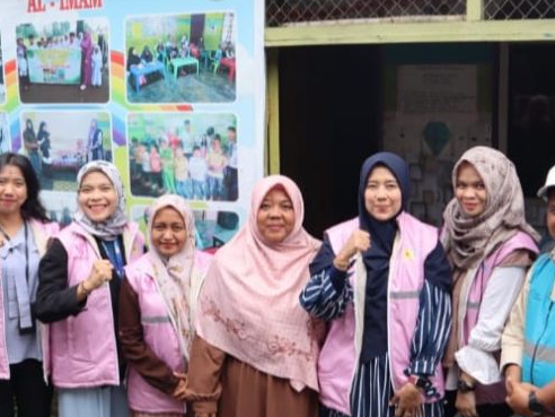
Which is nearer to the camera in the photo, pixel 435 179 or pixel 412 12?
pixel 412 12

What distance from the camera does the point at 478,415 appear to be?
9.65ft

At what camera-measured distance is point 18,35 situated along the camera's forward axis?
4.45 meters

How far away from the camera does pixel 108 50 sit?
4192 millimetres

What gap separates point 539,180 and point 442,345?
3.12 m

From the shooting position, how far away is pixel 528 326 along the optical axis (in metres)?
2.50

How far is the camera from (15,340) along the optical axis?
3145mm

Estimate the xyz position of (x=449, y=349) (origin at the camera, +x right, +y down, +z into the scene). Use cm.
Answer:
(61, 49, 279)

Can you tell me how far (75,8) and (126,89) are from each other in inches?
21.7

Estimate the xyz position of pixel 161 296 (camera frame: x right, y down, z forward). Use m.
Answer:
(-0.45, 0.34, 3.08)

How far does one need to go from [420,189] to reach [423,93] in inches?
27.4

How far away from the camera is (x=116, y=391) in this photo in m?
3.24

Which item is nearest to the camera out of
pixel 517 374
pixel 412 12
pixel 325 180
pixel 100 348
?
pixel 517 374

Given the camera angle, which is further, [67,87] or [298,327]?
[67,87]

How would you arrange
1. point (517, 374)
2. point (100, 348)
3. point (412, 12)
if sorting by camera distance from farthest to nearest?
1. point (412, 12)
2. point (100, 348)
3. point (517, 374)

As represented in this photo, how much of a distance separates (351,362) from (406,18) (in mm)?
1536

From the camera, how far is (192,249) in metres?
3.19

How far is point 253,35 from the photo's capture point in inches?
149

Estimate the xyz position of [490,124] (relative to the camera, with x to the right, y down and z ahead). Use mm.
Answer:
(1487, -585, 5441)

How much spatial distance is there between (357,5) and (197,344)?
190 cm

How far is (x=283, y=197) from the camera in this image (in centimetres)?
288

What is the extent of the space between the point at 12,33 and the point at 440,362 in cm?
312

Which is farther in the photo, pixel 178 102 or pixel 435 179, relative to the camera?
pixel 435 179
